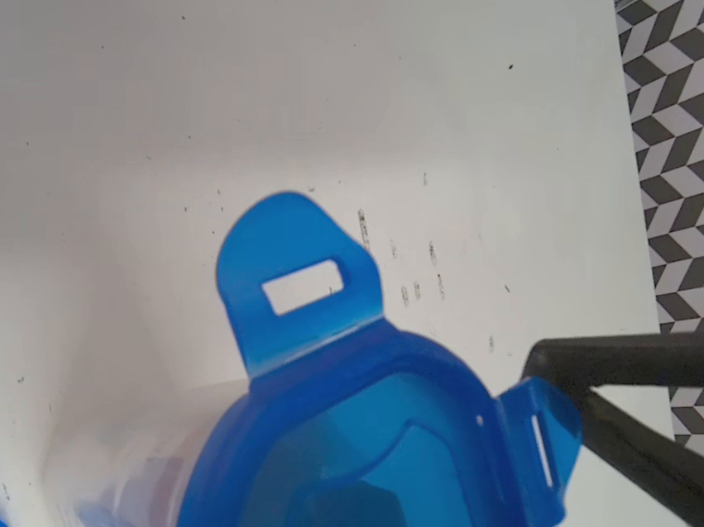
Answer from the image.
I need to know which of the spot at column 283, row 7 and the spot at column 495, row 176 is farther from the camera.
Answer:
spot at column 495, row 176
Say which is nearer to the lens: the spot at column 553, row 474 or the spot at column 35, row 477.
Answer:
spot at column 553, row 474
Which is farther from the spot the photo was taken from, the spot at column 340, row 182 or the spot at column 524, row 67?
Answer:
spot at column 524, row 67
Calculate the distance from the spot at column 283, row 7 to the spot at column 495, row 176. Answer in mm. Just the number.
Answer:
180
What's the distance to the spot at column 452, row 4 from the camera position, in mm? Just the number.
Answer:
431
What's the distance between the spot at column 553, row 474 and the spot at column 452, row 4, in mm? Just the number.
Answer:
358
